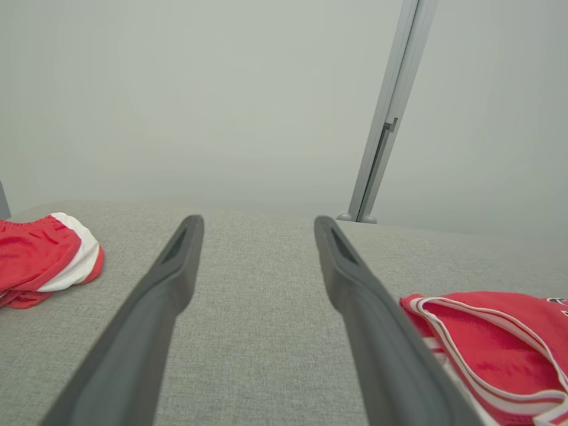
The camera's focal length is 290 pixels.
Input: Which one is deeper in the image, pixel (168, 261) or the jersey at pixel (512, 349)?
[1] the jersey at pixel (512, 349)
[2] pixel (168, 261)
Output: 1
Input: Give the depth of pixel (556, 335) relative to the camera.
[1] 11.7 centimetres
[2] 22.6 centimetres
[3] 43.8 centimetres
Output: 2
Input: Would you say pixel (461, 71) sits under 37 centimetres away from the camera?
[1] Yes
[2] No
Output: 2
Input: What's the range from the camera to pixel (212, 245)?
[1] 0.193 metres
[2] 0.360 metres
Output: 2
